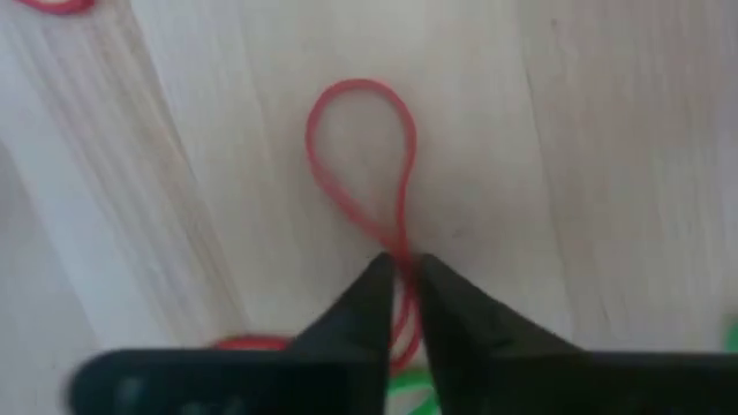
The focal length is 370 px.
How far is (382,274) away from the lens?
0.086 m

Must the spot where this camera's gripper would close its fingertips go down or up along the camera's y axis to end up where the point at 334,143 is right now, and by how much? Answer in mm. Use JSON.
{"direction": "up", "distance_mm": 34}

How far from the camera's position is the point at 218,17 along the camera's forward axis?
8.3 cm

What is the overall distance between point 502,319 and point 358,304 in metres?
0.026

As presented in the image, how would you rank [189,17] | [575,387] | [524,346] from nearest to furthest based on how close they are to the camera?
[575,387] → [524,346] → [189,17]

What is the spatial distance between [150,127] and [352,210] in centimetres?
5.2

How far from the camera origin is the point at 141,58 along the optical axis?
0.279ft

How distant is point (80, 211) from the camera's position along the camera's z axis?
0.307ft

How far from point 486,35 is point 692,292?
88 millimetres

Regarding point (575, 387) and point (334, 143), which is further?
point (334, 143)

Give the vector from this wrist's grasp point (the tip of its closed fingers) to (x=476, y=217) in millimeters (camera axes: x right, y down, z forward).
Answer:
(17, -16, -15)

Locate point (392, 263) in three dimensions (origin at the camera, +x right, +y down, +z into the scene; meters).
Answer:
(0.006, 0.014, 0.094)

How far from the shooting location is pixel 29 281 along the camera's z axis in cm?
9.8

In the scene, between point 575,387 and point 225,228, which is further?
point 225,228

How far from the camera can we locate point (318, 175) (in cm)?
9.2

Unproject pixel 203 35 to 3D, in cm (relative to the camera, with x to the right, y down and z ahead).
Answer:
(-3.7, -3.9, 8.4)

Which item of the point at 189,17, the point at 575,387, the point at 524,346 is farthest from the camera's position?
the point at 189,17

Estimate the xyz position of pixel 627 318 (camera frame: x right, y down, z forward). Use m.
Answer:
(0.071, 0.031, 0.101)

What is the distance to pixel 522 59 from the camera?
0.086m

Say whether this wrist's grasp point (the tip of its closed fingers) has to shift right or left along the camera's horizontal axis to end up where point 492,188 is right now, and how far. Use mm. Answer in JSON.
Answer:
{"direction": "right", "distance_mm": 20}

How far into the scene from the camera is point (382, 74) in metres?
0.086

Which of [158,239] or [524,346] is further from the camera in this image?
[158,239]

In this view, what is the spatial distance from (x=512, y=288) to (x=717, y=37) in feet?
0.243

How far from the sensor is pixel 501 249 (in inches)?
3.80

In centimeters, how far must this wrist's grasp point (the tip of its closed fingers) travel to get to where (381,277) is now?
2.6

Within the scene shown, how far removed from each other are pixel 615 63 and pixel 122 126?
0.116 metres

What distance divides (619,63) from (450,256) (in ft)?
0.196
